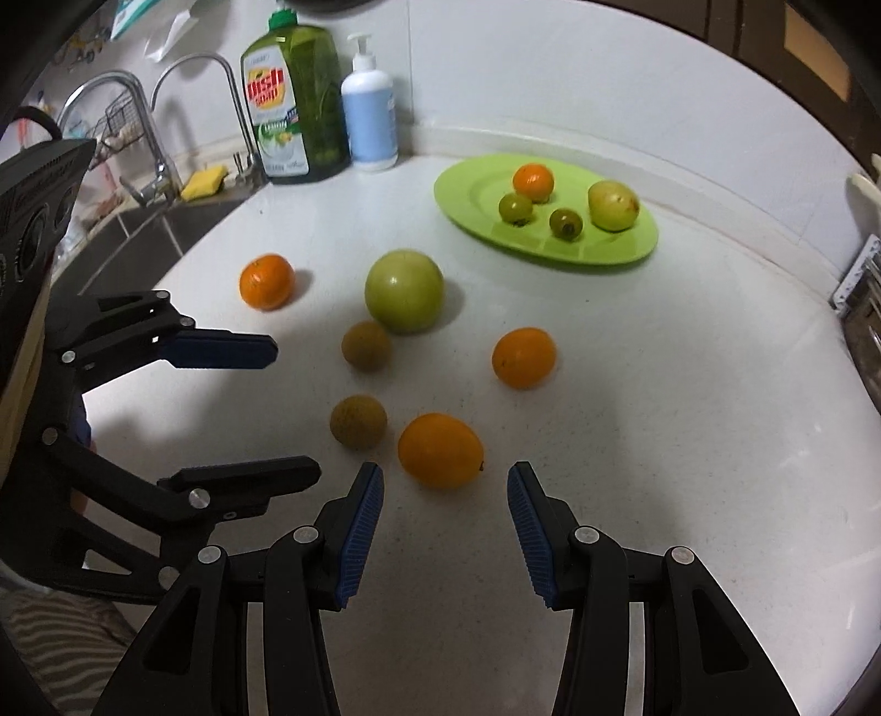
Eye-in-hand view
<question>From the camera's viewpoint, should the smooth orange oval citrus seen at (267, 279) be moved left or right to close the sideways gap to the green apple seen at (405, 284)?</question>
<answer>Right.</answer>
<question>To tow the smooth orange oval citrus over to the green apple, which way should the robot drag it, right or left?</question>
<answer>Right.</answer>
